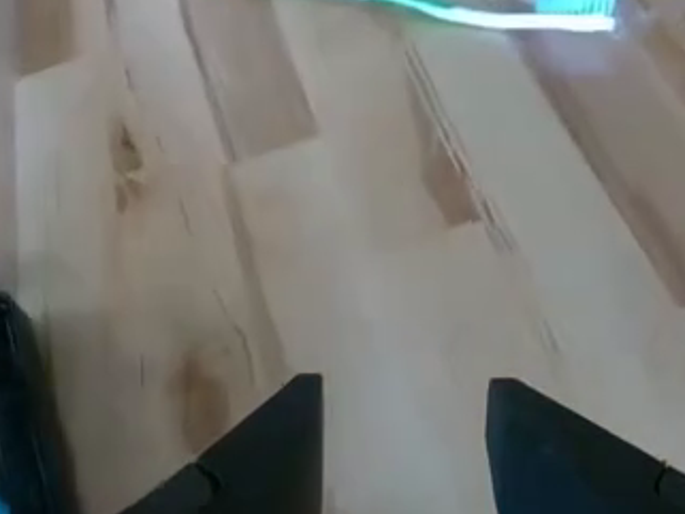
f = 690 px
Depth ordering question: the spot at <555, 92> in front of the spot at <73, 412> relative to the camera?
No.
Say which is nearer to the lens: the spot at <188, 372> or the spot at <201, 201>.
The spot at <188, 372>.
What depth would a depth sensor at the camera report for the spot at <112, 506> (centimetres)?
Around 21.5 centimeters.
Under 40 centimeters from the camera, the spot at <534, 120>?
Yes.
Based on this photo, what's the distance between the spot at <73, 412> and the spot at <534, 120> (centimetres)?
Around 20.0 centimeters.
How far away does the spot at <103, 118> sit from the point where this was shot (centimetres)?
Around 31.6 centimeters.
